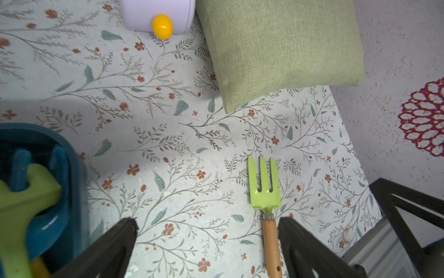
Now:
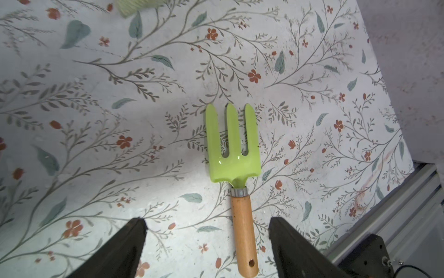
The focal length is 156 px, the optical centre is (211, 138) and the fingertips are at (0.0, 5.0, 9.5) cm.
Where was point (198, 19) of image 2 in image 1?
[244, 104]
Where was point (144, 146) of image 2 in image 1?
[211, 178]
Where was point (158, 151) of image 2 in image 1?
[219, 183]
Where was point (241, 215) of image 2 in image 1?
[271, 233]
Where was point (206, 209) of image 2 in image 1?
[246, 227]
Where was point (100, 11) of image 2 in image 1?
[194, 96]
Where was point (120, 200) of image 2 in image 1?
[196, 213]
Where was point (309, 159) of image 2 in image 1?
[309, 199]
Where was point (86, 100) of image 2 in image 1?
[183, 147]
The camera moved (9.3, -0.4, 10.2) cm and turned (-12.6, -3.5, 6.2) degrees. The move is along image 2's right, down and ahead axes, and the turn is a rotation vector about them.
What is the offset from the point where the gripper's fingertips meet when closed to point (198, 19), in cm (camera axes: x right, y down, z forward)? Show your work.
Match in image 1: (244, 104)
Lens distortion: small
With the camera's turn undone = (244, 104) rotated by (12.6, 3.5, -6.2) degrees = (251, 60)
Shift in x = 251 - 198 = 53 px
Pixels from centre = 251 - 211 = 40 px
Depth = (focal length × move right - pixels from centre × move ahead) / shift = (156 × 9.3 - 40 × 10.2) / 53 = (1450.8 - 408) / 53 = 1042.8 / 53 = 19.7 cm
Right of the camera ≈ -1.6 cm
Down from the camera ≈ -14.1 cm
Offset = (right, down, depth) - fingertips = (-1.6, -14.1, 19.7) - (0.0, 5.0, 9.5) = (-1.6, -19.1, 10.2) cm
Would the fingertips close on that exact spot? no
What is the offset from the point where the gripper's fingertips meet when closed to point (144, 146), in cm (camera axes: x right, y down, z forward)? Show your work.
Match in image 1: (211, 178)
Lens distortion: small
With the camera's turn undone = (211, 178) rotated by (12.6, 3.5, -6.2) degrees = (223, 142)
Shift in x = 223 - 144 = 79 px
Pixels from centre = 223 - 211 = 12 px
Depth = (focal length × move right - pixels from centre × move ahead) / shift = (156 × 9.3 - 12 × 10.2) / 79 = (1450.8 - 122.4) / 79 = 1328.4 / 79 = 16.8 cm
Right of the camera = (x - centre x) × depth / focal length = (144 - 211) × 16.8 / 156 = -7.2 cm
Down from the camera = (y - centre y) × depth / focal length = (146 - 138) × 16.8 / 156 = 0.9 cm
Offset = (right, down, depth) - fingertips = (-7.2, 0.9, 16.8) - (0.0, 5.0, 9.5) = (-7.2, -4.1, 7.3) cm
Would the fingertips close on that exact spot? no
